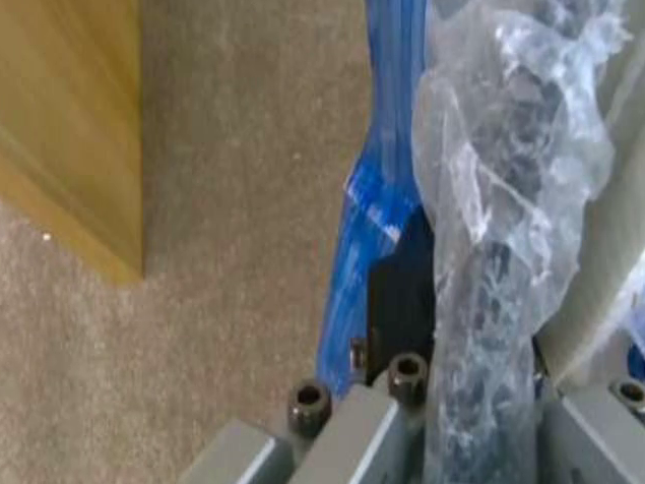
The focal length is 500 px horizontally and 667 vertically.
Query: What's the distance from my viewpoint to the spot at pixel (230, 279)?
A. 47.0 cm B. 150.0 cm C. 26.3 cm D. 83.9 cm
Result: A.
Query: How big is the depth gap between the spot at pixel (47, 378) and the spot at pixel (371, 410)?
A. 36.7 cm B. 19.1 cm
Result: A.
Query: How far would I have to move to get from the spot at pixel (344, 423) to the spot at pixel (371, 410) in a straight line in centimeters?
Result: 0.5 cm
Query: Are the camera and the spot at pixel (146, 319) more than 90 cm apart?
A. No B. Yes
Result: A.
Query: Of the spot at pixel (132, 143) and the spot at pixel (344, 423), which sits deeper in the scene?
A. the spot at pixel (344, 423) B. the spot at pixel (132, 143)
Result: B.
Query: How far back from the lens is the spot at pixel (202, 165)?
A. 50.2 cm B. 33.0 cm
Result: A.
